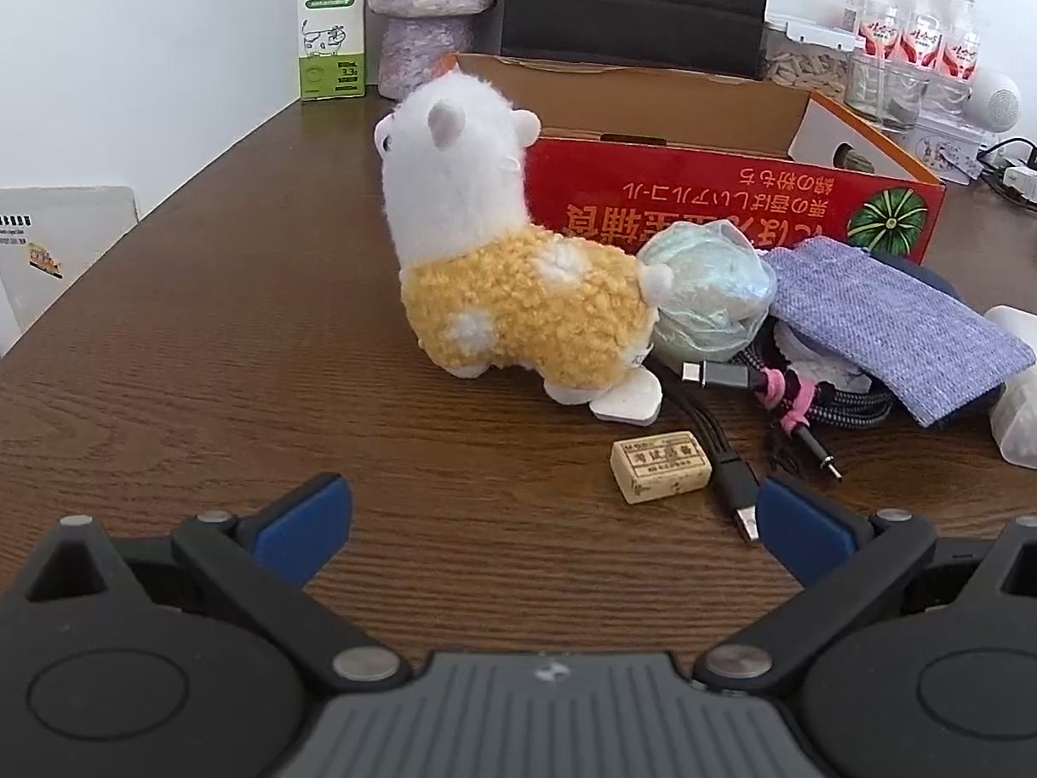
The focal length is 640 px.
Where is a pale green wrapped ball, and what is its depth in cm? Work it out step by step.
Location: (708, 291)
Opposite edges: (698, 224), (724, 362)
Apparent size = √((724 − 698)² + (362 − 224)²) = 140 px
Actual size ≈ 5.8 cm
Depth = focal length × actual size / apparent size = 640 × 5.8 / 140 = 26.5 cm
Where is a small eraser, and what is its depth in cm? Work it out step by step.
Location: (659, 466)
Opposite edges: (613, 476), (707, 455)
Apparent size = √((707 − 613)² + (476 − 455)²) = 96 px
Actual size ≈ 3.5 cm
Depth = focal length × actual size / apparent size = 640 × 3.5 / 96 = 23.3 cm
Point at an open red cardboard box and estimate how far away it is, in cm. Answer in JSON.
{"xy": [730, 192], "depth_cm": 33.3}
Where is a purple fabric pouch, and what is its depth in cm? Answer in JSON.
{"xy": [899, 319], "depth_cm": 24.4}
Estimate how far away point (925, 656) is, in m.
0.05
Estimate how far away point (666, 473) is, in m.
0.21
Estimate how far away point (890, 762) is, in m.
0.04
